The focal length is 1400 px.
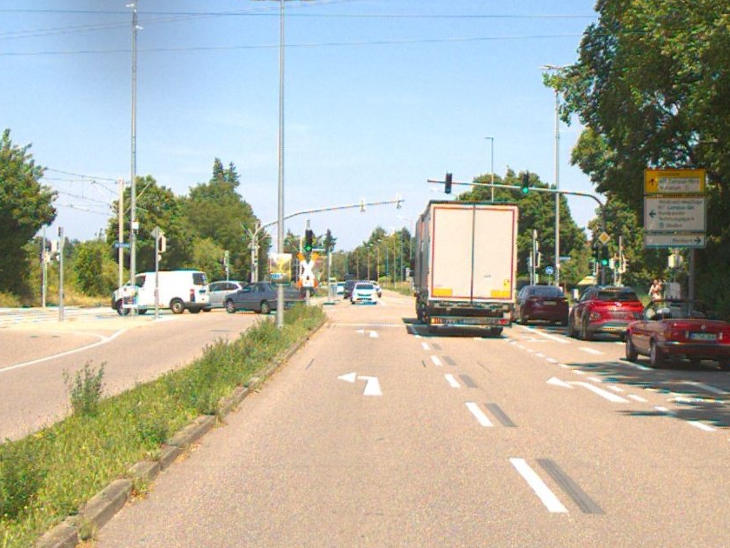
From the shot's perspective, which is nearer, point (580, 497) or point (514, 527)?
point (514, 527)

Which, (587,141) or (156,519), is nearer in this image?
(156,519)

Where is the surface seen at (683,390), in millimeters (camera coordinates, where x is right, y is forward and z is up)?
(4942, 21735, -1713)

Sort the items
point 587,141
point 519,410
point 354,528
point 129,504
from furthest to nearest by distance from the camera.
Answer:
point 587,141, point 519,410, point 129,504, point 354,528

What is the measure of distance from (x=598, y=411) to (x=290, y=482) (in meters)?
7.78

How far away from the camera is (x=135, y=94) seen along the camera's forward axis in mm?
60807

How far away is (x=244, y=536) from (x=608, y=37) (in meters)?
44.1

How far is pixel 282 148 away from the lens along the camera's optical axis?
37.8 metres

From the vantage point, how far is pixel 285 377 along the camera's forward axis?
897 inches

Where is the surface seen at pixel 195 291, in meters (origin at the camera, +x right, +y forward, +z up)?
(-8.01, 66.25, -0.79)

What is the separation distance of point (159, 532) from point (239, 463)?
10.8 feet

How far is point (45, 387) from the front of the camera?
20783 millimetres

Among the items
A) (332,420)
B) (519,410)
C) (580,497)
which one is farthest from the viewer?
(519,410)

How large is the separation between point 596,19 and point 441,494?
135ft

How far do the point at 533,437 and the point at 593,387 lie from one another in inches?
296

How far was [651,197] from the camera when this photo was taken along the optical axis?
51859mm

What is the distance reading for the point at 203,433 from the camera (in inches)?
547

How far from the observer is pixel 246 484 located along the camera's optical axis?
426 inches

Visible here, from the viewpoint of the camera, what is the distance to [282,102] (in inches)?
1491

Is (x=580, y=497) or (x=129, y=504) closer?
(x=129, y=504)

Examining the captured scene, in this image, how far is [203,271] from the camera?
219 ft

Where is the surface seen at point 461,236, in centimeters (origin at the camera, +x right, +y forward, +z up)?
(274, 4012, 102)

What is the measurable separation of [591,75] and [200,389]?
34.5 meters
